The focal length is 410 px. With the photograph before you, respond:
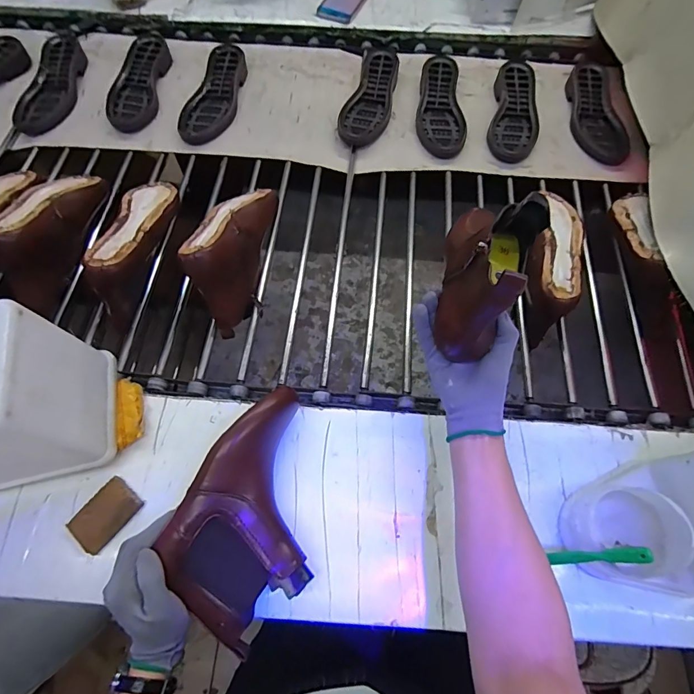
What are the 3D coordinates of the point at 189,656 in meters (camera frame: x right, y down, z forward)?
(-0.386, 0.762, 1.010)

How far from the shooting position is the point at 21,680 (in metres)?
0.52

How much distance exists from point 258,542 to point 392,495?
162mm

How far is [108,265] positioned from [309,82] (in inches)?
22.93

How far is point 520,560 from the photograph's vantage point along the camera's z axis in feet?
1.12

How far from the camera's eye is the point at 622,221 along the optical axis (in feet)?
2.13

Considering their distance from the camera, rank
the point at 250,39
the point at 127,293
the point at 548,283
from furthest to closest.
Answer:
the point at 250,39
the point at 127,293
the point at 548,283

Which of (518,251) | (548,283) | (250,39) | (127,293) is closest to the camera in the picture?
(518,251)

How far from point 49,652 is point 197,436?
350 millimetres

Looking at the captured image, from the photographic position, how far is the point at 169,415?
1.718ft

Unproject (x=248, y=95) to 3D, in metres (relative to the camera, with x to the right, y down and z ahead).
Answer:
(-0.199, -0.506, 0.844)

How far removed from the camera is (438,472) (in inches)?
19.71

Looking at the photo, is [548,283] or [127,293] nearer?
[548,283]

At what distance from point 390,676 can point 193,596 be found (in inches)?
13.56

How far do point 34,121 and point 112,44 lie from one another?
27.4 centimetres

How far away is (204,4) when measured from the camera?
919 mm

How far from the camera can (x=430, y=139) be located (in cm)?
79.0

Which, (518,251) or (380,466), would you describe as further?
(380,466)

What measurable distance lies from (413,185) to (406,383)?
38.2 cm

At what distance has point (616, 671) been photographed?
797 mm

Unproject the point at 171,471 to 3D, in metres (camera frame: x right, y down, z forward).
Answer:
(-0.211, 0.151, 0.498)

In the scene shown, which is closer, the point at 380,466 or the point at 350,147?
the point at 380,466

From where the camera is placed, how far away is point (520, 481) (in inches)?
19.58
